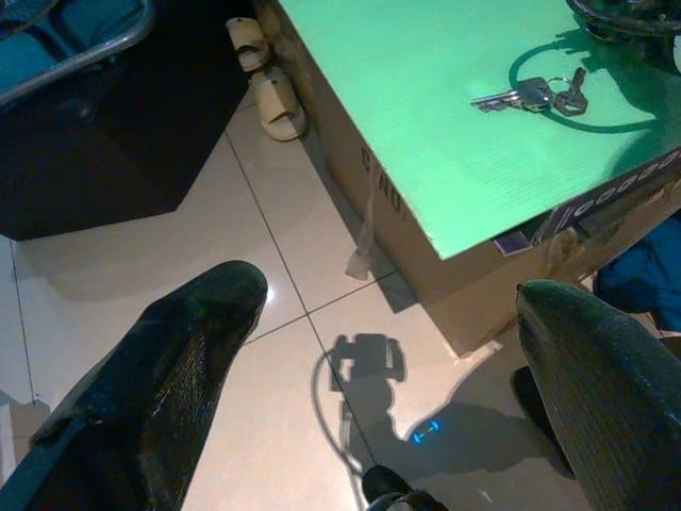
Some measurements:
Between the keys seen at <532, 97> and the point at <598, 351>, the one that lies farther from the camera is the keys seen at <532, 97>.
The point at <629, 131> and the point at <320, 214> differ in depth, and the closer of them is the point at <629, 131>.
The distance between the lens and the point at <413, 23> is 0.323 meters.
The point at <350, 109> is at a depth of 0.296 meters.
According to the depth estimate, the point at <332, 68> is 0.311 meters from the camera.
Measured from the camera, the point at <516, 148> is 0.276 meters away.
